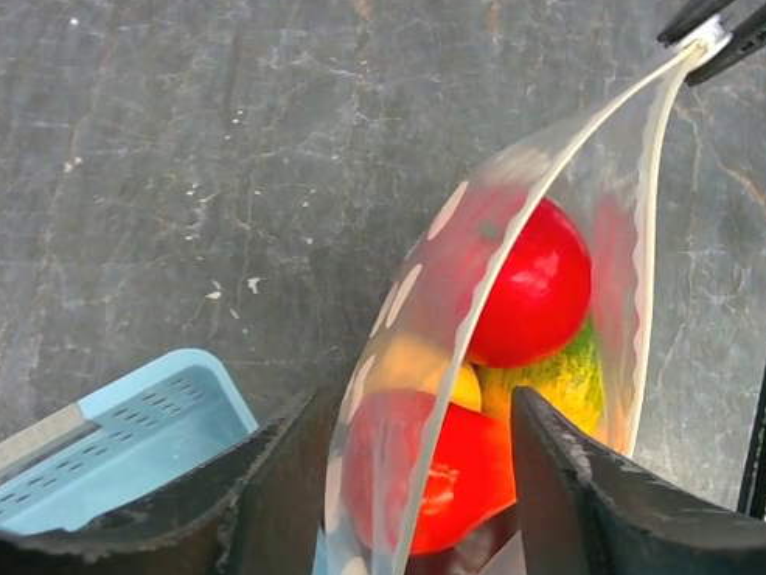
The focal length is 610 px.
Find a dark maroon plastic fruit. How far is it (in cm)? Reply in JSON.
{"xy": [452, 574], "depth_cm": 23.1}
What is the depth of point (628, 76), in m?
0.47
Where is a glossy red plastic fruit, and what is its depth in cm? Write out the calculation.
Pixel: (541, 278)
Opposite edges: (508, 367), (574, 226)
Size in the image = sqrt((574 - 508)^2 + (367 - 226)^2) = 156 px
True size ≈ 6.8 cm
Depth = focal length * true size / size in the image = 610 * 6.8 / 156 = 26.6 cm
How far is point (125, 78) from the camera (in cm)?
41.0
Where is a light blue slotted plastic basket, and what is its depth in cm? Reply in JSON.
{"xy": [151, 426], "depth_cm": 34.0}
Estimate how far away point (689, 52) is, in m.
0.18
